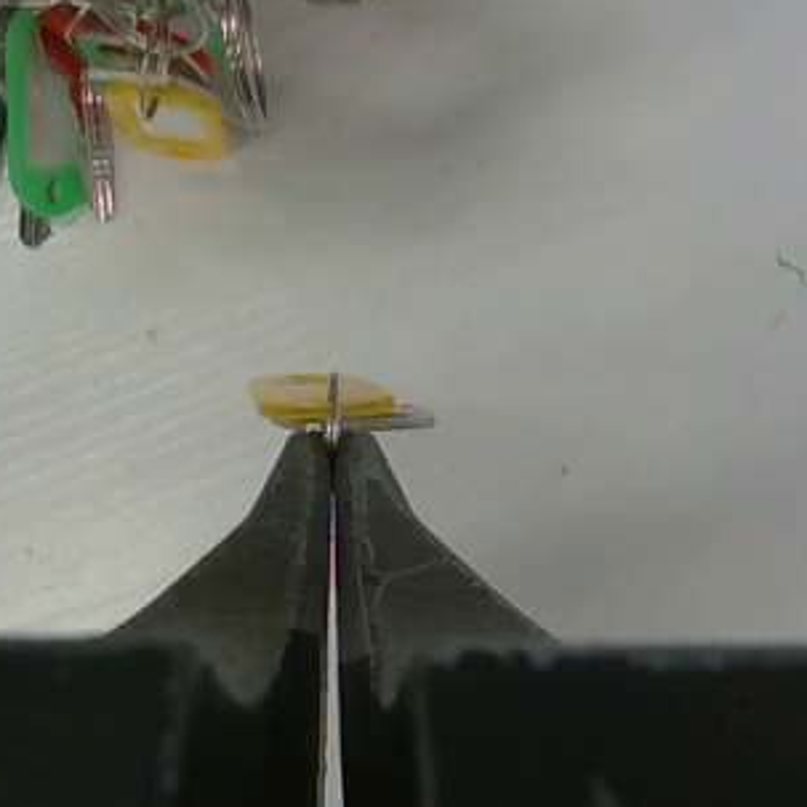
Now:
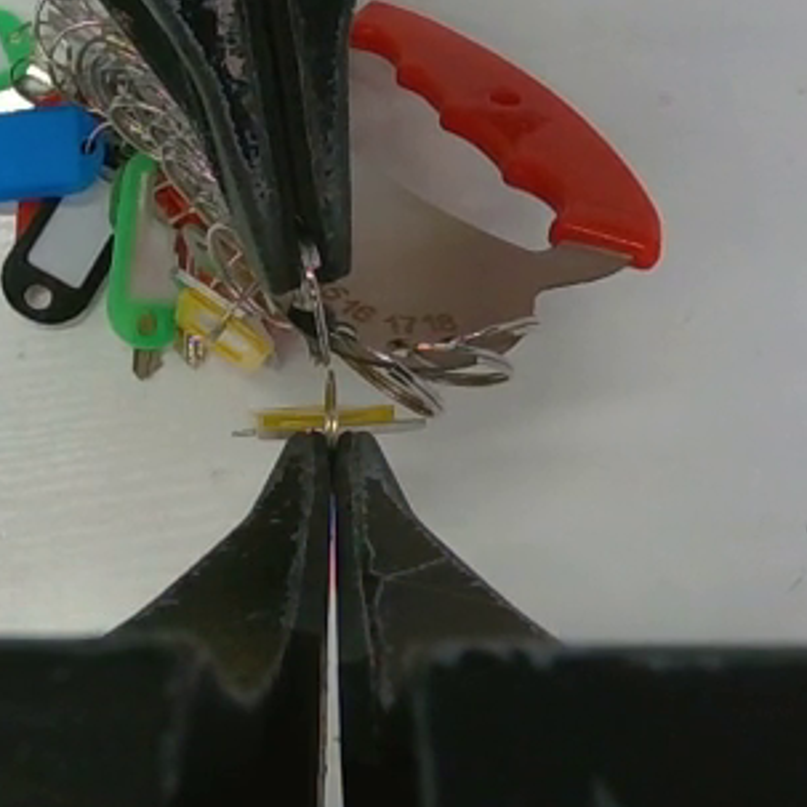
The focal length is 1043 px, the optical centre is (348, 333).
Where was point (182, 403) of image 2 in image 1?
[104, 260]
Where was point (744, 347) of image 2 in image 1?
[677, 85]
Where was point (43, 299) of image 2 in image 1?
out of view
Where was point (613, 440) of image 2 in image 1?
[554, 212]
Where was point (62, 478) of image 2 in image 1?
[1, 368]
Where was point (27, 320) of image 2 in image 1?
out of view
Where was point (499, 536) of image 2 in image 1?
[454, 334]
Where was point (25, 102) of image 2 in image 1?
out of view
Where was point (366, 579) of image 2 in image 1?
on the gripper
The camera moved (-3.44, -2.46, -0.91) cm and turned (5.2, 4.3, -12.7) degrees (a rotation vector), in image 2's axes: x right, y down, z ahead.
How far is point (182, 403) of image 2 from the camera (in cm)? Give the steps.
Match in image 1: (104, 260)
Lens distortion: small
Corrected for the turn = (104, 260) rotated by (-5.2, -4.3, 12.7) degrees = (34, 292)
Shift in x = 34 - 182 = -148 px
Pixels from centre = 34 - 348 = -314 px
Depth = (focal length * move right - pixels from centre * move ahead) / shift = (1043 * (-3.44) - (-314) * (-0.91)) / (-148) = (-3587.92 - 285.74) / (-148) = -3873.66 / (-148) = 26.2 cm
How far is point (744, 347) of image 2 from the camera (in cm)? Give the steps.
Match in image 1: (677, 85)
Lens distortion: small
Corrected for the turn = (677, 85) rotated by (-5.2, -4.3, 12.7) degrees = (624, 253)
Shift in x = 624 - 744 = -120 px
Pixels from centre = 624 - 348 = 276 px
Depth = (focal length * move right - pixels from centre * move ahead) / shift = (1043 * (-3.44) - 276 * (-0.91)) / (-120) = (-3587.92 - (-251.16)) / (-120) = -3336.76 / (-120) = 27.8 cm
